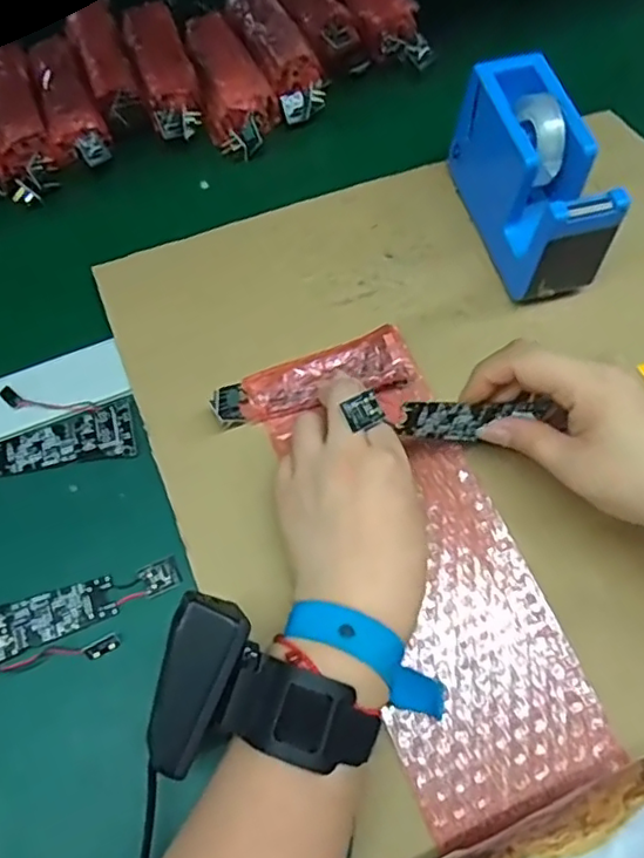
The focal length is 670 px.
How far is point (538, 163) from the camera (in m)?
0.386
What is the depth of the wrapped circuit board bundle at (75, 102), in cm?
48.7
